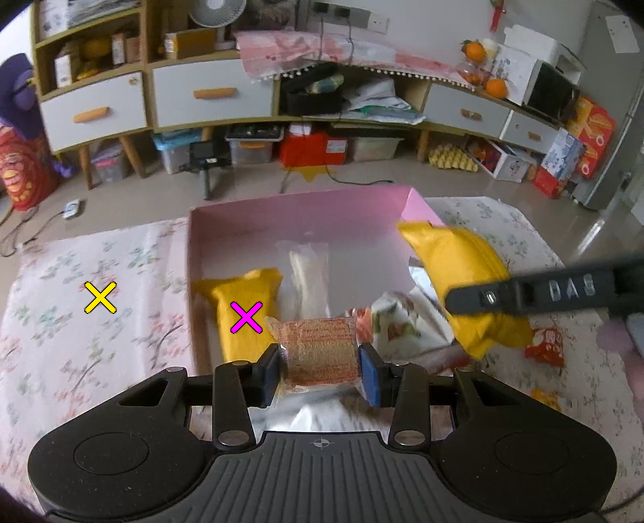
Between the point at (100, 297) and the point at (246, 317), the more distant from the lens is the point at (100, 297).
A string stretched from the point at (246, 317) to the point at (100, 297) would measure 16.9 cm.
